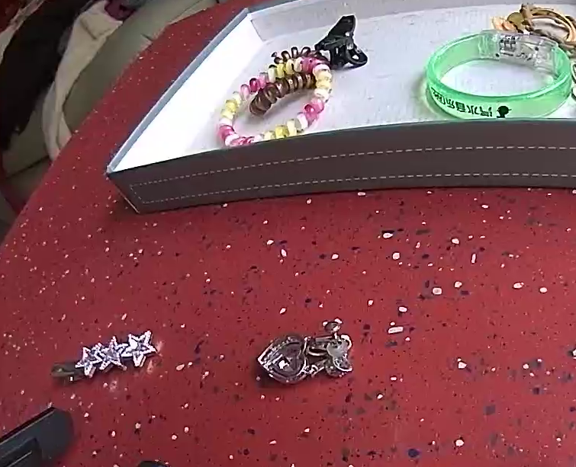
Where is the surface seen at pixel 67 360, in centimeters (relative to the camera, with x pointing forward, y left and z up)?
(22.4, 11.9, -6.0)

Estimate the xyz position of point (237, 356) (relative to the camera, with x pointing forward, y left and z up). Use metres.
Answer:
(0.177, 0.020, -0.047)

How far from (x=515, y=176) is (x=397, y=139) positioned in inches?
1.94

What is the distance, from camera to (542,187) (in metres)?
0.171

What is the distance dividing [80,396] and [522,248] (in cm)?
20.6

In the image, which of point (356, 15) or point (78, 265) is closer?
point (78, 265)

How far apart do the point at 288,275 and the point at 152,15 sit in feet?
3.439

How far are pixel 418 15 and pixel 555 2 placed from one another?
4.01 inches

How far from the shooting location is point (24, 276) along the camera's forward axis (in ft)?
1.040

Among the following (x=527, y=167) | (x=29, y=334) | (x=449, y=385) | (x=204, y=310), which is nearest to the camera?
(x=449, y=385)

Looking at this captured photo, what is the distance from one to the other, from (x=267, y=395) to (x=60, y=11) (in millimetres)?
1318

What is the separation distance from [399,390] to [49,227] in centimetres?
31.3

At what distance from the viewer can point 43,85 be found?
108.5 cm

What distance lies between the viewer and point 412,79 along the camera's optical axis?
0.252 metres

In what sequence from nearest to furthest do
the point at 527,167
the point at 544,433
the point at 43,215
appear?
the point at 544,433 → the point at 527,167 → the point at 43,215

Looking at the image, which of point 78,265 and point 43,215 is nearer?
point 78,265

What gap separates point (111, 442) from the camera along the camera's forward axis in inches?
6.92

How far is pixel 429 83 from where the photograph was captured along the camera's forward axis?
0.222 meters

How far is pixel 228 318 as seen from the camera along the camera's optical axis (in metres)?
0.192

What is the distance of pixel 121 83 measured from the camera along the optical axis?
0.513 meters

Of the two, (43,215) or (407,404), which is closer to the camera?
(407,404)

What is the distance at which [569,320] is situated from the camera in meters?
0.130

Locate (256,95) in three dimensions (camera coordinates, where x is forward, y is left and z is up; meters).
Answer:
(0.302, 0.023, 0.092)
